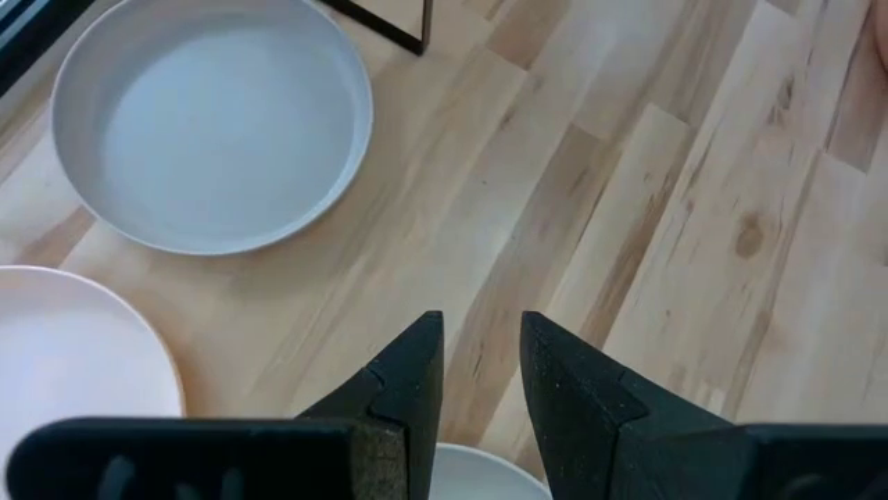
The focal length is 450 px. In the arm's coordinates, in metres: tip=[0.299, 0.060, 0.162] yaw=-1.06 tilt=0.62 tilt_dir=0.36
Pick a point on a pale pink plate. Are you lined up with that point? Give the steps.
Pale pink plate: at (88, 367)
Spot straight below the gripper: (433, 359)
Gap right in the picture ≈ -0.196 m
Gap up in the picture ≈ -0.005 m
Picture right, in the arm's axes = (cos(yaw), sin(yaw)) = (cos(-1.06), sin(-1.06)) = (0.489, -0.872)
Picture up, in the arm's axes = (-sin(yaw), cos(yaw)) = (0.872, 0.489)
Move = gap right × picture right + gap up × picture up = -0.196 × (0.489, -0.872) + (-0.005) × (0.872, 0.489) = (-0.100, 0.168) m
Goal = tip + move = (0.299, 0.060) + (-0.100, 0.168) = (0.199, 0.228) m
Length of the move = √((-0.100)² + 0.168²) = 0.196 m
Lined up (within 0.02 m)? 0.196 ≥ 0.02, so no
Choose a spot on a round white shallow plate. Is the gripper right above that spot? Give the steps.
Round white shallow plate: at (214, 99)
Spot straight below the gripper: (433, 359)
Gap right in the picture ≈ -0.146 m
Gap up in the picture ≈ 0.165 m
Picture right, in the arm's axes = (cos(yaw), sin(yaw)) = (cos(-1.06), sin(-1.06)) = (0.489, -0.872)
Picture up, in the arm's axes = (-sin(yaw), cos(yaw)) = (0.872, 0.489)
Move = gap right × picture right + gap up × picture up = -0.146 × (0.489, -0.872) + 0.165 × (0.872, 0.489) = (0.072, 0.208) m
Goal = tip + move = (0.299, 0.060) + (0.072, 0.208) = (0.371, 0.268) m
Length of the move = √(0.072² + 0.208²) = 0.220 m
Lined up (within 0.02 m)? 0.220 ≥ 0.02, so no
